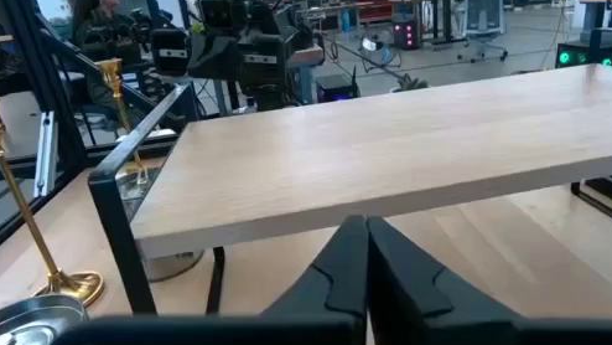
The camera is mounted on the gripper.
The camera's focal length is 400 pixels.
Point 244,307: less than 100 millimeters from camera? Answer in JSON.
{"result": false}

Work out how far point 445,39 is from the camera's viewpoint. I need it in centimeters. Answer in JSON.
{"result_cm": 367.9}

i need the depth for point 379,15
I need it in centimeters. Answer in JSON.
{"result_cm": 361.0}

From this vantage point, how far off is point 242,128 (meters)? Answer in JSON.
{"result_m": 0.322}

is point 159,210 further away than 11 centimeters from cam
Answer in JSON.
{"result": true}

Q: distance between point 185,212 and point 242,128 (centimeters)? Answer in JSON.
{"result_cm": 13.4}

